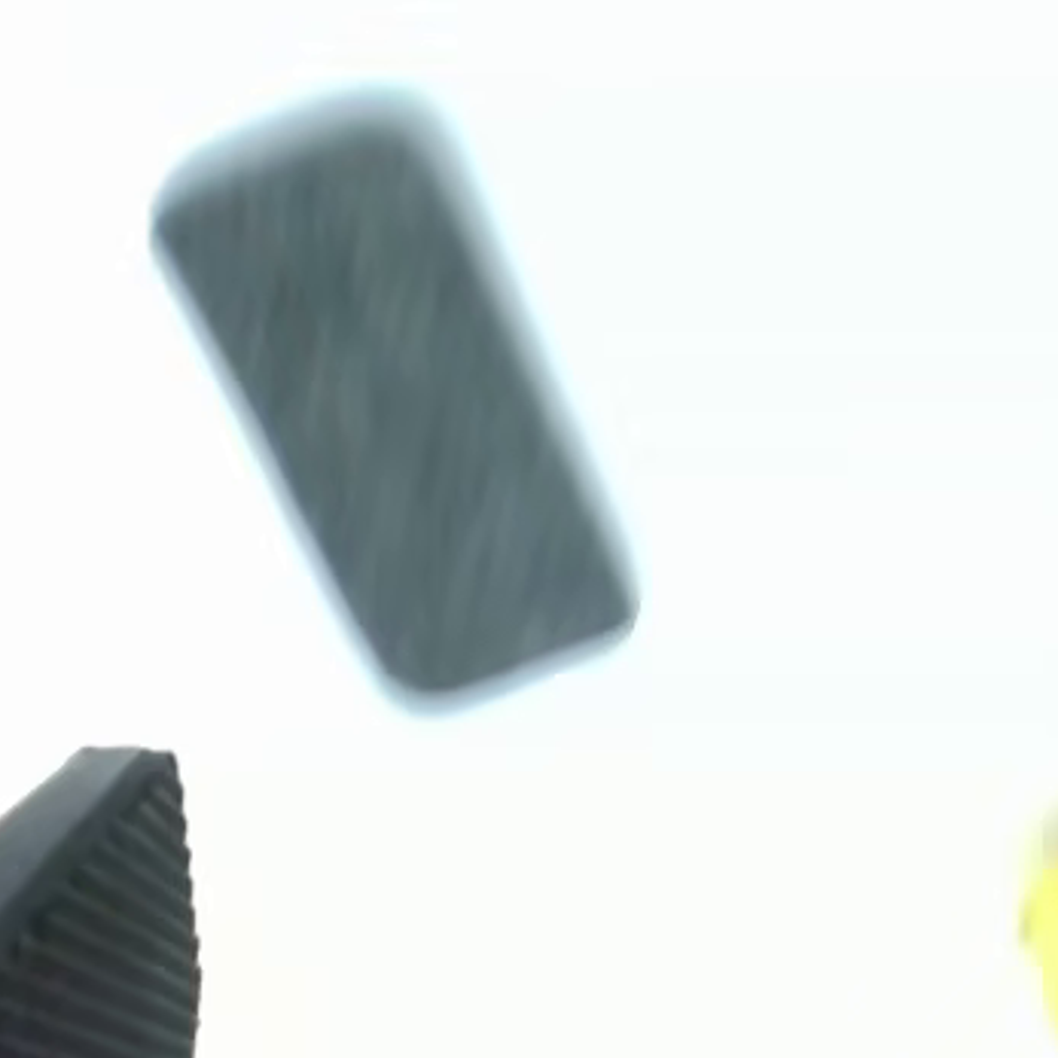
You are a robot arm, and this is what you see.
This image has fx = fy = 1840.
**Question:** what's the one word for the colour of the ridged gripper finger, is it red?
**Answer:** black

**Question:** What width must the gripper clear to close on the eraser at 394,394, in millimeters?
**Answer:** 46 mm

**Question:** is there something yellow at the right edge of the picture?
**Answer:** yes, partly cut off

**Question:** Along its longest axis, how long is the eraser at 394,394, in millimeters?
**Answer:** 103 mm

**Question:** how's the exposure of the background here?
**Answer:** very bright, washed out

